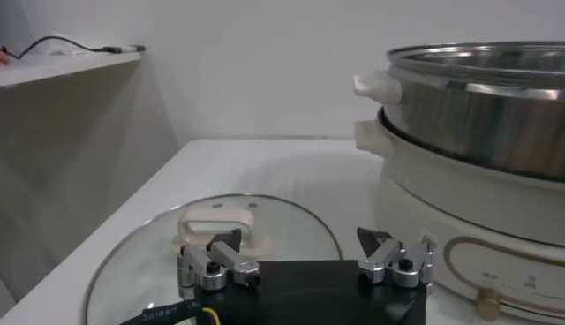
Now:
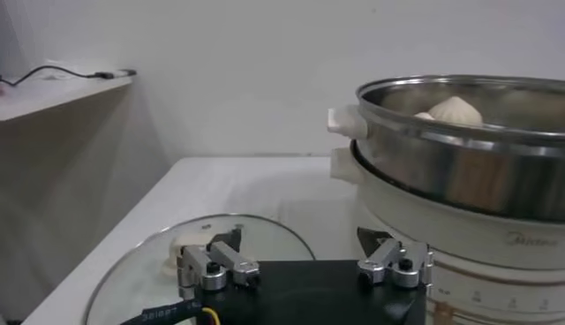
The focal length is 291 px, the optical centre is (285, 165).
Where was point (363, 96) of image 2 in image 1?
[394, 58]
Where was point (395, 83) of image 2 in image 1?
[428, 51]
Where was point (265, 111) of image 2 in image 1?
[279, 90]
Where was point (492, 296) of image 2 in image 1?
[549, 281]
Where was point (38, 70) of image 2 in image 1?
[43, 40]
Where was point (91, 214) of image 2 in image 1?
[100, 197]
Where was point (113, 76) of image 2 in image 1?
[121, 51]
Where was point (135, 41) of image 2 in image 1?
[144, 15]
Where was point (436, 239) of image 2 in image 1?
[481, 215]
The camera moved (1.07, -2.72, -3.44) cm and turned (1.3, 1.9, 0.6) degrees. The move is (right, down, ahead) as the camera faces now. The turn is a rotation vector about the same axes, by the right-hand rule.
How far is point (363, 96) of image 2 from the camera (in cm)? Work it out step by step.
In image 1: (394, 58)
Lens distortion: small
Without the rotation = (394, 58) rotated by (-1.3, -1.9, -0.6) degrees = (381, 66)
Parallax in y = 66 - 96 = -30 px
Pixels from centre = 66 - 165 = -99 px
Depth = (focal length · move down - pixels from centre · move ahead) / parallax = (291 · (-2.72) - (-99) · (-3.44)) / (-30) = (-791.52 - 340.56) / (-30) = -1132.08 / (-30) = 37.7 cm
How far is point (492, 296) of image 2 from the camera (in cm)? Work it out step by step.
In image 1: (549, 281)
Lens distortion: small
Without the rotation = (549, 281) rotated by (-1.3, -1.9, -0.6) degrees = (535, 283)
Parallax in x = 535 - 492 = 43 px
Pixels from centre = 535 - 285 = 250 px
Depth = (focal length · move right - pixels from centre · move ahead) / parallax = (291 · 1.07 - 250 · (-3.44)) / 43 = (311.37 - (-860)) / 43 = 1171.37 / 43 = 27.2 cm
